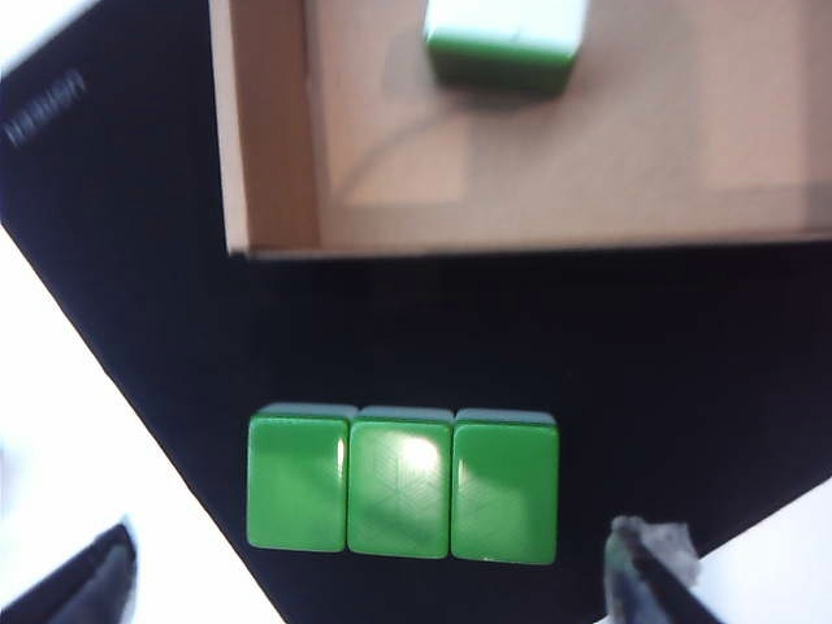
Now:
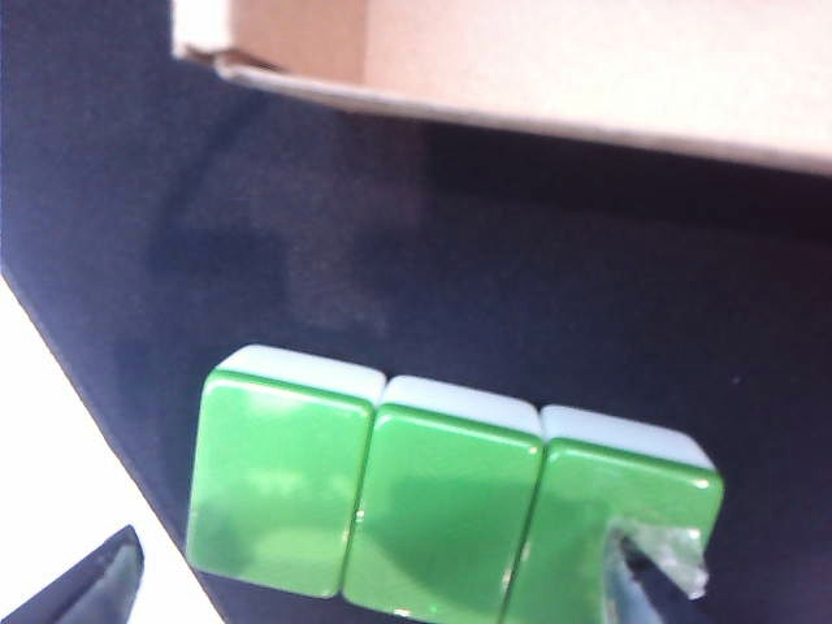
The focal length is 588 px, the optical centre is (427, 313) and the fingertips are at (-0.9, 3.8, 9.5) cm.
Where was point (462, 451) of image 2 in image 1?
[404, 437]
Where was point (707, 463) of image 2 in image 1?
[551, 422]
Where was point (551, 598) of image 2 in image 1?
[475, 524]
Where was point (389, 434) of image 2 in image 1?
[359, 435]
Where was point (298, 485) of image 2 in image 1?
[310, 476]
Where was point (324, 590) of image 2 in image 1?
[337, 546]
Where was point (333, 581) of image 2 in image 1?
[341, 539]
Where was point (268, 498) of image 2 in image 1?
[293, 488]
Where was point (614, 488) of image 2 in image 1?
[495, 443]
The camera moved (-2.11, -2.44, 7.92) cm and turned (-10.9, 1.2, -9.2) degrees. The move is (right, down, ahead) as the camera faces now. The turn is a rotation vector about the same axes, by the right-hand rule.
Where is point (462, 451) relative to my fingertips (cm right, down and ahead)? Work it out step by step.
Match in image 1: (404, 437)
Lens distortion: small
With the camera's turn undone = (404, 437) rotated by (10.9, -1.2, 9.2) degrees = (382, 318)
Shift in y = 318 - 451 = -133 px
Pixels from centre = 318 - 313 = 5 px
Depth = (focal length × move down - pixels from centre × move ahead) / shift = (588 × (-2.44) - 5 × 7.92) / (-133) = (-1434.72 - 39.6) / (-133) = -1474.32 / (-133) = 11.1 cm
Right of the camera = (x - centre x) × depth / focal length = (462 - 427) × 11.1 / 588 = 0.7 cm
Down from the camera = (y - centre y) × depth / focal length = (451 - 313) × 11.1 / 588 = 2.6 cm
Offset = (right, down, depth) - fingertips = (0.7, 2.6, 11.1) - (-0.9, 3.8, 9.5) = (1.6, -1.2, 1.6) cm
Between the fingers? no
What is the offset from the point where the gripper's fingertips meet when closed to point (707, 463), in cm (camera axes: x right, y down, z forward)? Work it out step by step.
Match in image 1: (551, 422)
Lens distortion: small
With the camera's turn undone = (551, 422) rotated by (10.9, -1.2, 9.2) degrees = (526, 326)
Shift in x = 526 - 707 = -181 px
Pixels from centre = 526 - 427 = 99 px
Depth = (focal length × move right - pixels from centre × move ahead) / shift = (588 × (-2.11) - 99 × 7.92) / (-181) = (-1240.68 - 784.08) / (-181) = -2024.76 / (-181) = 11.2 cm
Right of the camera = (x - centre x) × depth / focal length = (707 - 427) × 11.2 / 588 = 5.3 cm
Down from the camera = (y - centre y) × depth / focal length = (463 - 313) × 11.2 / 588 = 2.9 cm
Offset = (right, down, depth) - fingertips = (5.3, 2.9, 11.2) - (-0.9, 3.8, 9.5) = (6.2, -0.9, 1.7) cm
Between the fingers? no
